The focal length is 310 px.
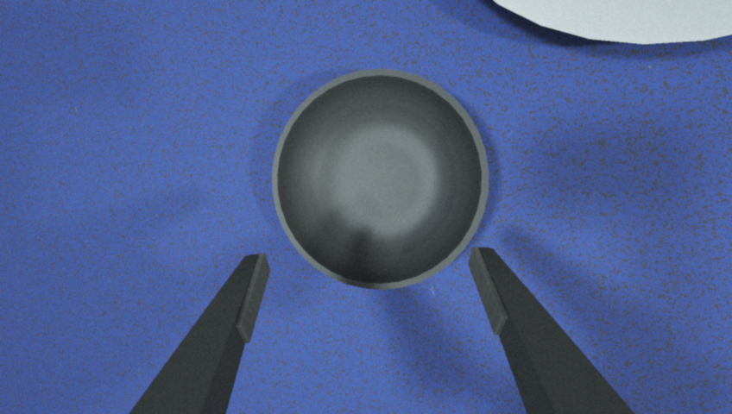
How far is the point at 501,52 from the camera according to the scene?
0.154 meters

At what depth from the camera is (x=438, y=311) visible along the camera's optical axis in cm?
17.1

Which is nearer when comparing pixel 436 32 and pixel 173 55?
pixel 436 32

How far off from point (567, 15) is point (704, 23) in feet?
0.159

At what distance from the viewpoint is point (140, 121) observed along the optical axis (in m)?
0.202

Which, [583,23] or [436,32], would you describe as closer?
[583,23]

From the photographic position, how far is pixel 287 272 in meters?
0.189

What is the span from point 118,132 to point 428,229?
214mm

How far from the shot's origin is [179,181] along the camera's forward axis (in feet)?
0.654

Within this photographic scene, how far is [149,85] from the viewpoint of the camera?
0.650ft

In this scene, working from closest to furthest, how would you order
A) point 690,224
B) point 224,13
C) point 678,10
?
point 678,10 < point 690,224 < point 224,13

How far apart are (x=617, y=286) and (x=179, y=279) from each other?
25.6 centimetres

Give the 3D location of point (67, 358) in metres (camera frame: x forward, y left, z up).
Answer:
(0.233, 0.227, -0.115)

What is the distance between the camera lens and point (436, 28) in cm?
15.9

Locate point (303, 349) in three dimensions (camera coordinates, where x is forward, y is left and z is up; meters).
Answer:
(0.191, 0.039, -0.089)

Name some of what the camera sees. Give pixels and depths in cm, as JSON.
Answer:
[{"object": "bowl", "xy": [380, 178], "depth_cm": 16.8}]

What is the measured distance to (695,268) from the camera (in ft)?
0.473

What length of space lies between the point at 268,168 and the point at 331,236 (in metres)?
0.059
